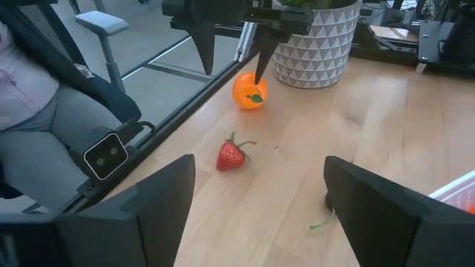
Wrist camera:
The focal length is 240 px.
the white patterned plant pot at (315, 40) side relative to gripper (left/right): right
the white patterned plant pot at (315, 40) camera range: 349 mm
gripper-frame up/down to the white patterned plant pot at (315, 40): up by 58 mm
